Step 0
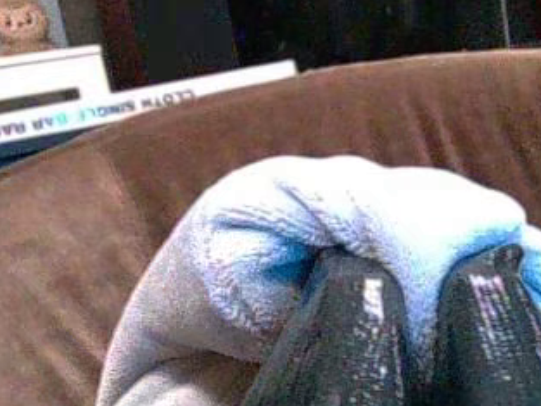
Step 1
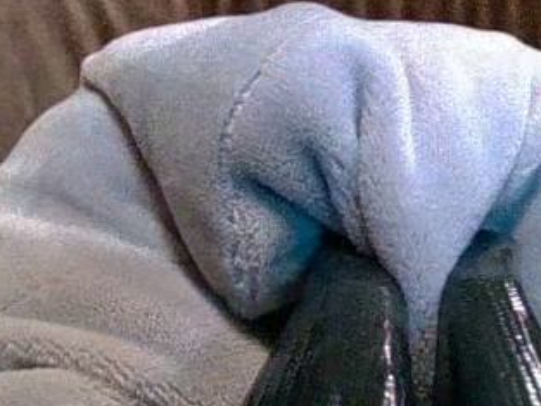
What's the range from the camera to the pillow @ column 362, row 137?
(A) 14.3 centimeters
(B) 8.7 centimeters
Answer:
(B) 8.7 centimeters
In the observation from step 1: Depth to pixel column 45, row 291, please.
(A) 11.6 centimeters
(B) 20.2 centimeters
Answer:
(A) 11.6 centimeters
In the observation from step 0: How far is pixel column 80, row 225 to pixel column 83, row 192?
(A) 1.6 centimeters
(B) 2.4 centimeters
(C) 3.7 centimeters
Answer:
(C) 3.7 centimeters
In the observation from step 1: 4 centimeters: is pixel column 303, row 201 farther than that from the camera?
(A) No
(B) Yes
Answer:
(B) Yes
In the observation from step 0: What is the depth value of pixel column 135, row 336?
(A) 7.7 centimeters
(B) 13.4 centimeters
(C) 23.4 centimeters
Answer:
(B) 13.4 centimeters
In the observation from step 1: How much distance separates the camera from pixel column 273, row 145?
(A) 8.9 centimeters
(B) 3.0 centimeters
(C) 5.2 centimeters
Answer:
(A) 8.9 centimeters
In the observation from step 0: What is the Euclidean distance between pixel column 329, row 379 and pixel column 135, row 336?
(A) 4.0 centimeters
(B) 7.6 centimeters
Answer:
(B) 7.6 centimeters
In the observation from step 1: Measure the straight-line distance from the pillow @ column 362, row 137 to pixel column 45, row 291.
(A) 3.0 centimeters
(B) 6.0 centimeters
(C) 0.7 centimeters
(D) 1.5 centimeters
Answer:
(B) 6.0 centimeters
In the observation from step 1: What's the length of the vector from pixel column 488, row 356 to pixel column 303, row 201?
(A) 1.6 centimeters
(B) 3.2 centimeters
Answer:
(B) 3.2 centimeters
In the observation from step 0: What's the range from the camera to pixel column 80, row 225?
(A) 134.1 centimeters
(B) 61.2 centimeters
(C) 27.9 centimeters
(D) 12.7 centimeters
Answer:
(B) 61.2 centimeters
